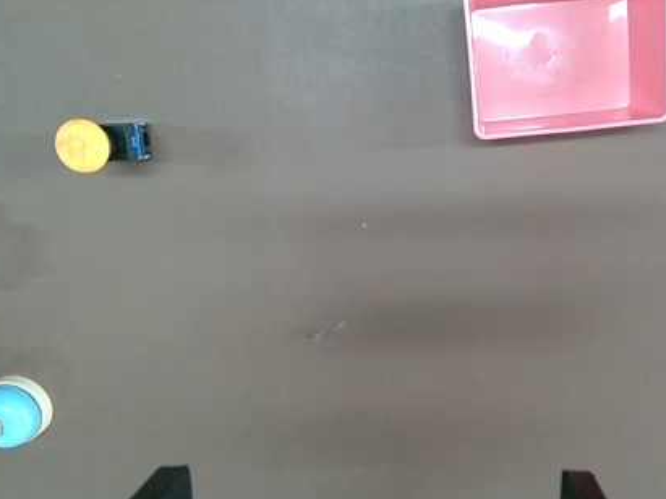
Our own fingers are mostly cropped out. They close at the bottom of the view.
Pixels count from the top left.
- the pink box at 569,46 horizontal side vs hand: right
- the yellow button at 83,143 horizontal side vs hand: left
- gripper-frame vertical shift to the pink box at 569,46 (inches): up by 7.5
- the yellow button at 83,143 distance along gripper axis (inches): 12.0
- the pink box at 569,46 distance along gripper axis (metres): 0.366
